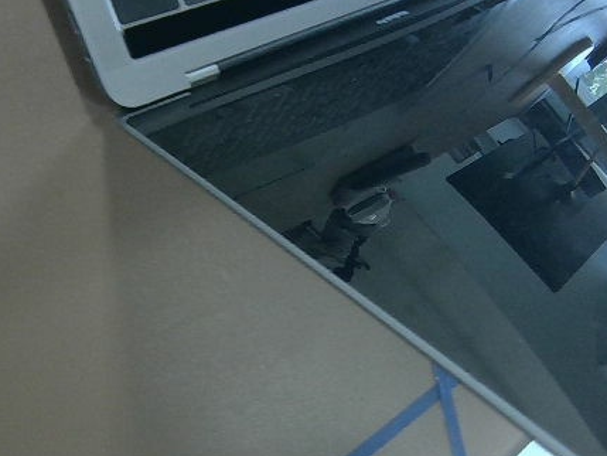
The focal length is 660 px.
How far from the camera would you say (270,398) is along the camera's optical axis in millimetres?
294

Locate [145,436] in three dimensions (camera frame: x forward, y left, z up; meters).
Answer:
(0.255, 0.063, -0.083)

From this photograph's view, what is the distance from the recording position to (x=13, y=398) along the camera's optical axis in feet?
0.733

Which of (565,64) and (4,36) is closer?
(4,36)

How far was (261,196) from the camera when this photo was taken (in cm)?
20.9

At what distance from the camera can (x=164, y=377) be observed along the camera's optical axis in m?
0.260

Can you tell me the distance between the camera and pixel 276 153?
23.0 cm

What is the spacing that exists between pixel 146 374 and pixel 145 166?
0.267 ft

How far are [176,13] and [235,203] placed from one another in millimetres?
90

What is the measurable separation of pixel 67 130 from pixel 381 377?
19.7 centimetres

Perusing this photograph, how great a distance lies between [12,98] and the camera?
0.222m

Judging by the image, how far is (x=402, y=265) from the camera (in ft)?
0.609

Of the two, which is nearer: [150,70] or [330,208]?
[330,208]

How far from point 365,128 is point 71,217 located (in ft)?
0.367

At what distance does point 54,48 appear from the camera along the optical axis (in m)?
0.231

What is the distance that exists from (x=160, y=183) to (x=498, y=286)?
0.453 ft

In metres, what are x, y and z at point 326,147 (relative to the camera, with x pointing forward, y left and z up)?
(0.233, -0.008, 0.028)

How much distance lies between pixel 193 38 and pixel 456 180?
0.376 ft

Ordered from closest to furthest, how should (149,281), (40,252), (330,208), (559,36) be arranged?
(330,208)
(40,252)
(149,281)
(559,36)

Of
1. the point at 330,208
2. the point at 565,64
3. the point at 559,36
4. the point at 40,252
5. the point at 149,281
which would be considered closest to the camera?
the point at 330,208

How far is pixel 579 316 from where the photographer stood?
6.83 inches

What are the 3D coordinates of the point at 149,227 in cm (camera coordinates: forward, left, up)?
(25.5, 6.0, 0.0)

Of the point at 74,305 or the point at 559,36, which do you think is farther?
the point at 559,36
